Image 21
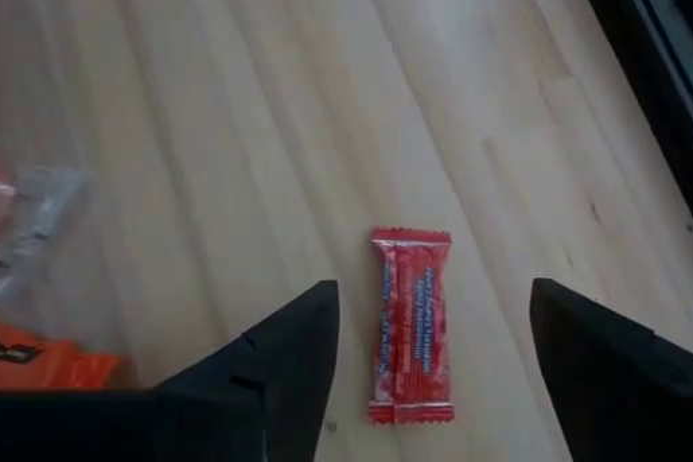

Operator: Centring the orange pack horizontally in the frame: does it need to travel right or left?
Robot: right
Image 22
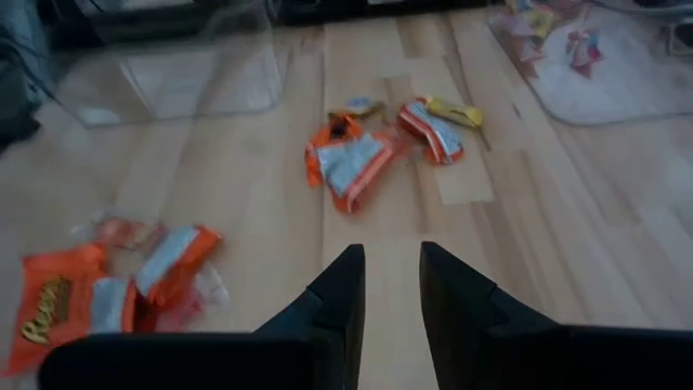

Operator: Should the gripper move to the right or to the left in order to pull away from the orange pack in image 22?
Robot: right
